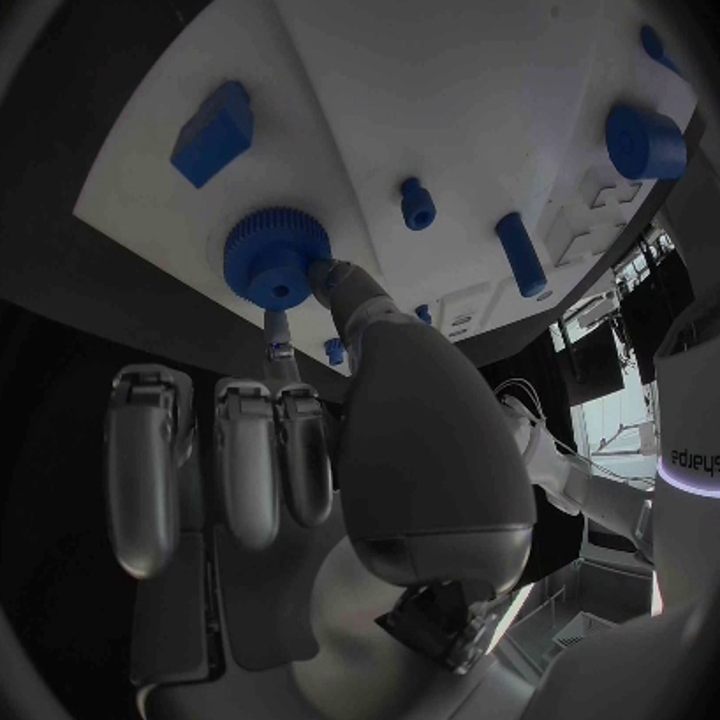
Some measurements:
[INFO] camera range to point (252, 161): 0.072 m
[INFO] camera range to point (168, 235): 0.084 m
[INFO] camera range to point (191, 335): 0.177 m
